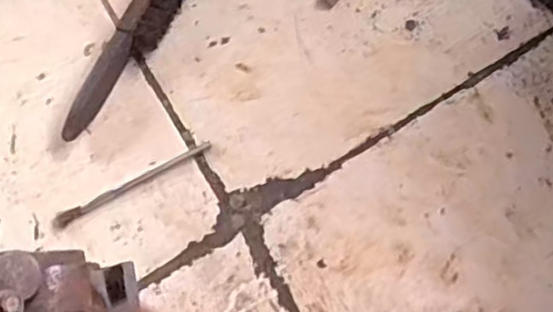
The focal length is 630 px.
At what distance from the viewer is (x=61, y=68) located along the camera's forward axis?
67.4cm

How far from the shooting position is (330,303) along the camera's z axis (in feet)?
1.94

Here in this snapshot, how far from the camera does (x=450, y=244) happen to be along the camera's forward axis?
601mm

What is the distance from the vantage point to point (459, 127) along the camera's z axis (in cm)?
64.1

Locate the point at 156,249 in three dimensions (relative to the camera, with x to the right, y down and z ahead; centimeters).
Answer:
(-11.5, 8.8, 61.3)

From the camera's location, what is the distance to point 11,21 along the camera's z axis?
697 millimetres

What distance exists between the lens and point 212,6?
686 mm

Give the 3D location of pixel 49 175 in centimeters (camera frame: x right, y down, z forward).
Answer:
(-22.9, 1.9, 63.8)

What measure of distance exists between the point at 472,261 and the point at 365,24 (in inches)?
10.36

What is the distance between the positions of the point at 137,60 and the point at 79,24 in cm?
8.5

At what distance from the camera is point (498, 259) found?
599mm

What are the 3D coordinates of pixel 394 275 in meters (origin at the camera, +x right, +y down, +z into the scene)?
(0.108, 0.108, 0.594)

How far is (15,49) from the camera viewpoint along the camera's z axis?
686 millimetres

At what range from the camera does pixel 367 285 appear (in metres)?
0.59

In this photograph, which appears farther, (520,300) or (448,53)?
(448,53)

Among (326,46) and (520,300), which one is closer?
(520,300)

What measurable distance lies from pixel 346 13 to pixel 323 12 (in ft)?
0.08

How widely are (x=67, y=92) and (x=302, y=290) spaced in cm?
31.6

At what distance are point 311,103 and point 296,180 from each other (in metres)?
0.08

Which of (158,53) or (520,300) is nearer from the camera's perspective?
(520,300)

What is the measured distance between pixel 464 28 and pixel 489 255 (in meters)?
0.24
